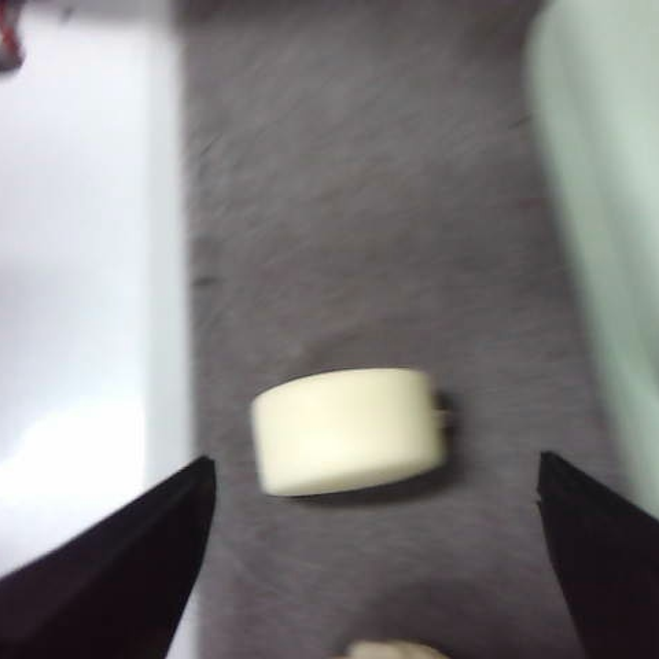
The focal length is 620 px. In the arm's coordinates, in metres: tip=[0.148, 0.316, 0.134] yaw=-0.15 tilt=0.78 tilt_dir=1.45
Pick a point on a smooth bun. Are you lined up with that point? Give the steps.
Smooth bun: pixel (349, 430)
Spot straight below the gripper: (383, 527)
Gap right in the image ≈ -0.011 m
Gap up in the image ≈ 0.025 m
Image right, in the arm's axes = (cos(yaw), sin(yaw)) = (cos(-0.15), sin(-0.15)) = (0.989, -0.149)
Image up, in the arm's axes = (-sin(yaw), cos(yaw)) = (0.149, 0.989)
Move = gap right × image right + gap up × image up = -0.011 × (0.989, -0.149) + 0.025 × (0.149, 0.989) = (-0.007, 0.026) m
Target = tip + move = (0.148, 0.316) + (-0.007, 0.026) = (0.141, 0.342) m
Distance to move = √((-0.007)² + 0.026²) = 0.027 m
Lined up (within 0.02 m)? 0.027 ≥ 0.02, so no
